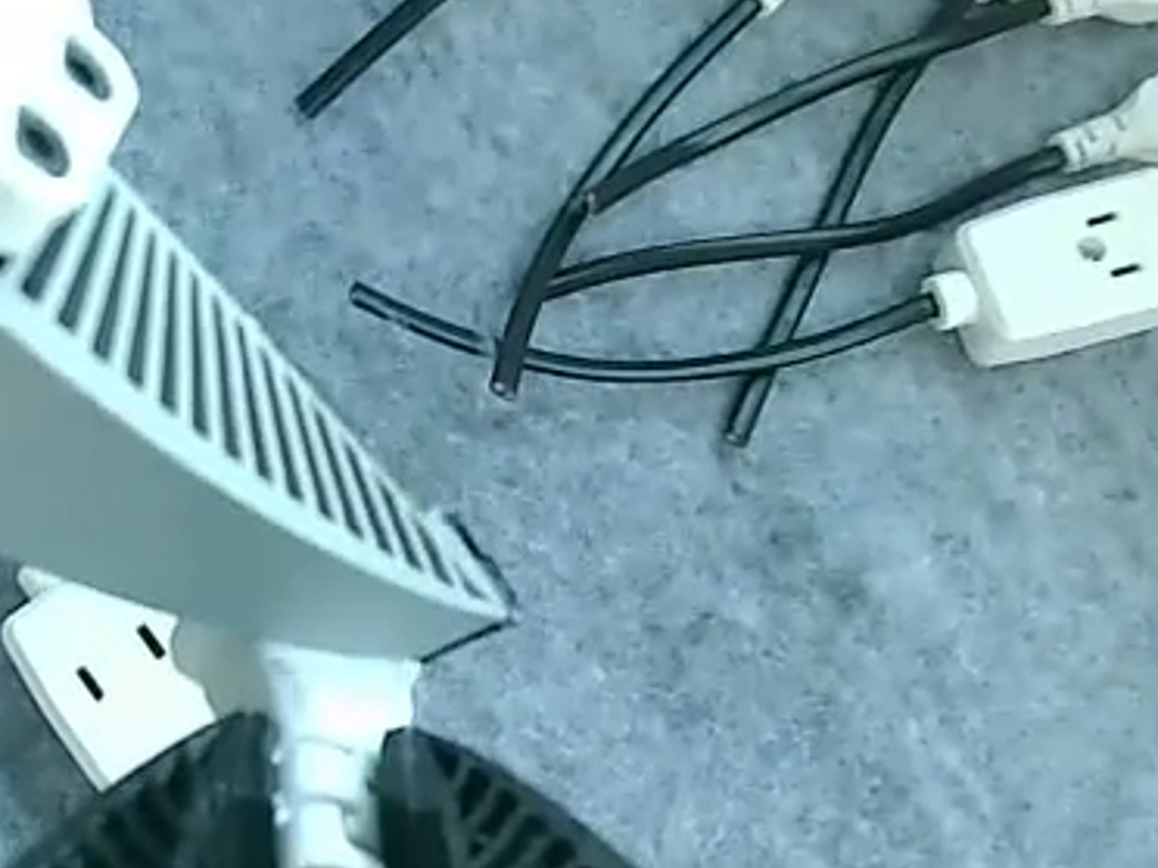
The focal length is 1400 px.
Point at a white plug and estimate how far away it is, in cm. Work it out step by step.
Position in the image: (1066, 272)
Endpoints: (1049, 197), (1091, 344)
Apparent size = sqrt((1091 - 1049)**2 + (344 - 197)**2) = 153 px
Physical size ~ 3.1 cm
Distance = focal length * physical size / apparent size = 1400 * 3.1 / 153 = 28.4 cm
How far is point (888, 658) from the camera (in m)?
0.273
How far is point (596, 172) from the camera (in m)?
0.292
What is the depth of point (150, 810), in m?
0.108
